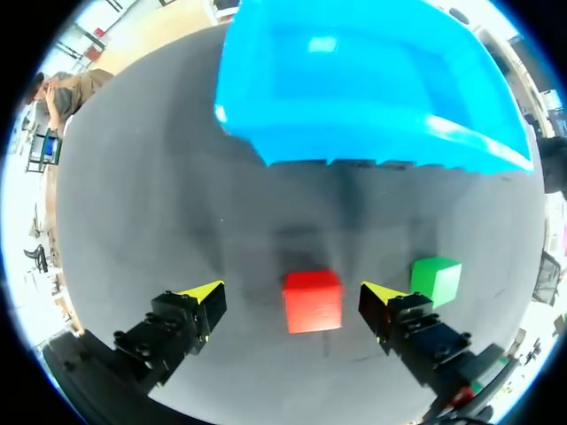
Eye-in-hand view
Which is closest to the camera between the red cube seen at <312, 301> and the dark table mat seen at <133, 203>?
The red cube
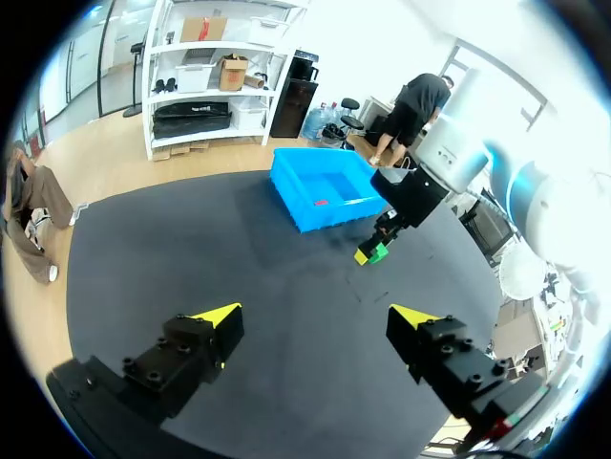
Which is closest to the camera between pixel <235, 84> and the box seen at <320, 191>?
The box seen at <320, 191>
